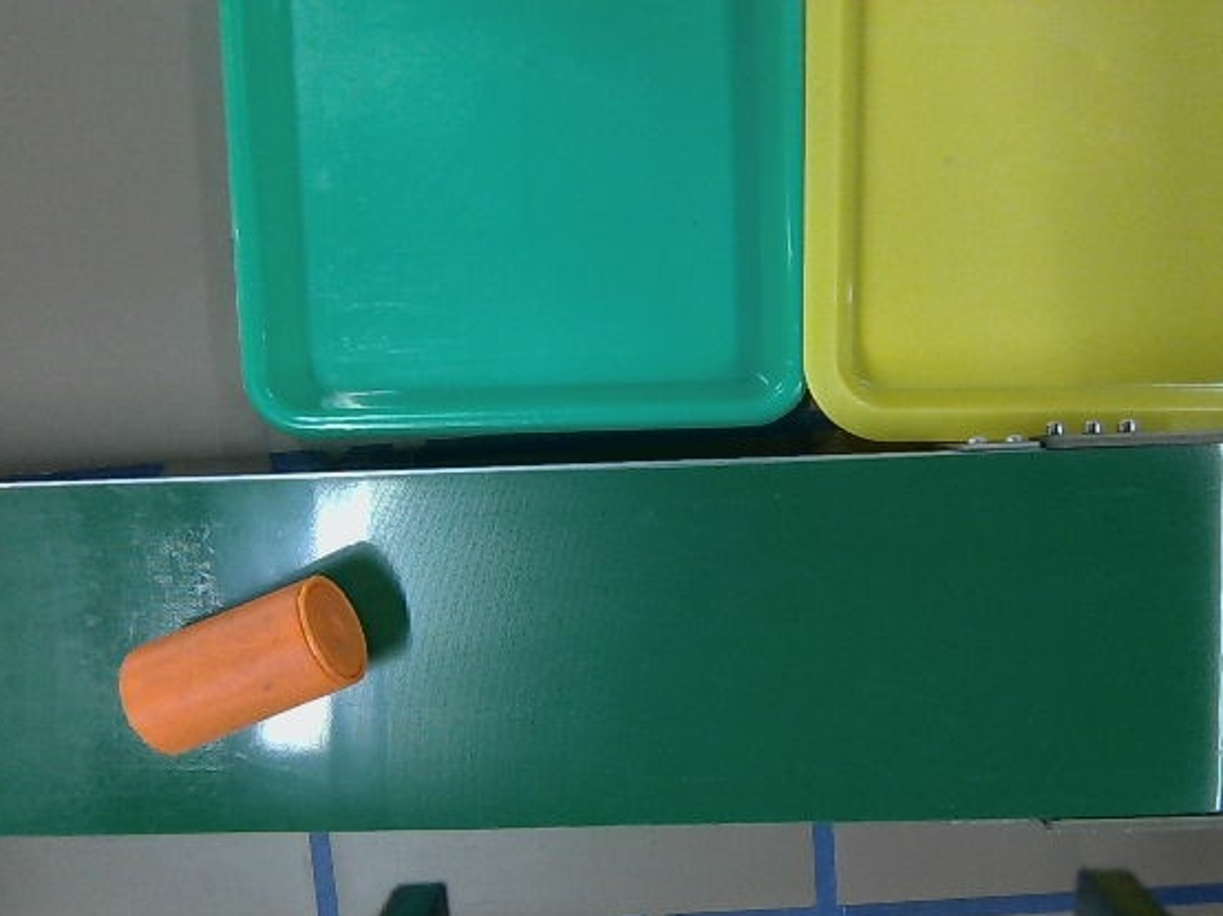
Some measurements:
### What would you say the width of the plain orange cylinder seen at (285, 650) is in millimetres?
44 mm

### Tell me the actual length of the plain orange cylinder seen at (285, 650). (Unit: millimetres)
94 mm

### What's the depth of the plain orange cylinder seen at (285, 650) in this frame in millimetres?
394 mm

